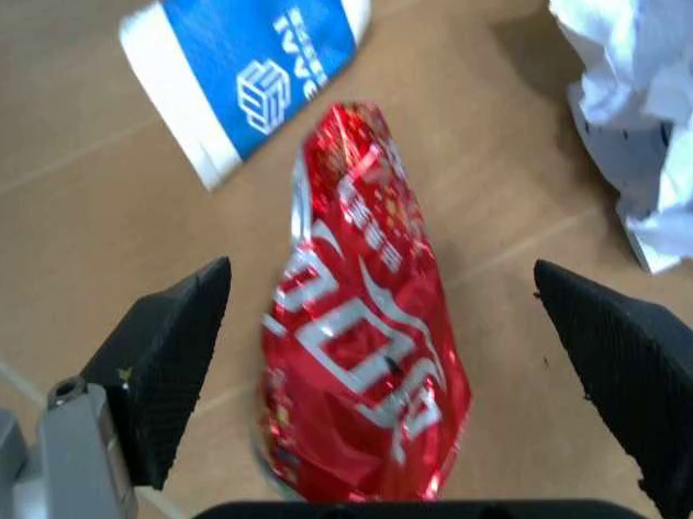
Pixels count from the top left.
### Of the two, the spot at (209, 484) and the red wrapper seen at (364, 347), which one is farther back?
The spot at (209, 484)

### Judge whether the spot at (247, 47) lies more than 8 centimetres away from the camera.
Yes

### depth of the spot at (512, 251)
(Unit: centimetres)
Roughly 16.6 centimetres

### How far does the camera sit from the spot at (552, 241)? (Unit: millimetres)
Roughly 164 millimetres

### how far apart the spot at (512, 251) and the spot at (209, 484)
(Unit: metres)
Roughly 0.157 metres

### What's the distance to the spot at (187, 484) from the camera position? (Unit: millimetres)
Roughly 152 millimetres

